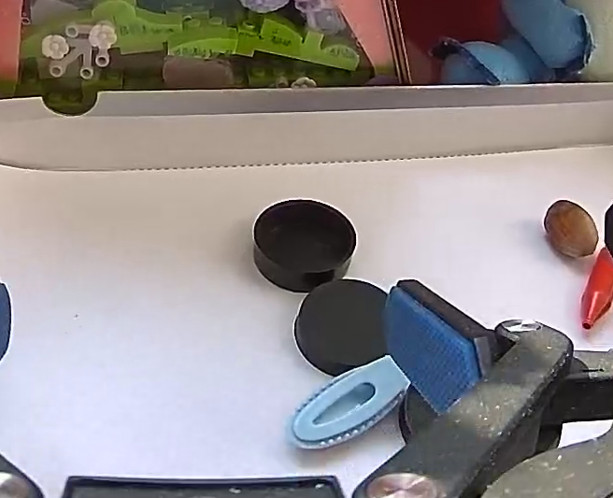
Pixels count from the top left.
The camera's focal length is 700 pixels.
For this image, determine the depth of the spot at pixel (426, 40). I need it in cm.
The depth of the spot at pixel (426, 40) is 27.6 cm.

Along the viewing direction, how far away is the spot at pixel (404, 300), in cm?
The spot at pixel (404, 300) is at a depth of 13.8 cm.

What's the z-distance of the spot at pixel (602, 374) from the camera, in cm?
The photo places the spot at pixel (602, 374) at a depth of 9.6 cm.

In this picture, how far from the camera is the spot at pixel (274, 180), in cm?
Relative to the camera, the spot at pixel (274, 180) sits at a depth of 25.6 cm.

Compared to the spot at pixel (230, 377), how much farther from the lens is the spot at pixel (448, 278), in cm?
In this image, the spot at pixel (448, 278) is behind the spot at pixel (230, 377) by roughly 3.5 cm.

Depth estimate for the spot at pixel (491, 422), please. I need it in cm.
From where the picture was taken, the spot at pixel (491, 422) is about 7.9 cm away.

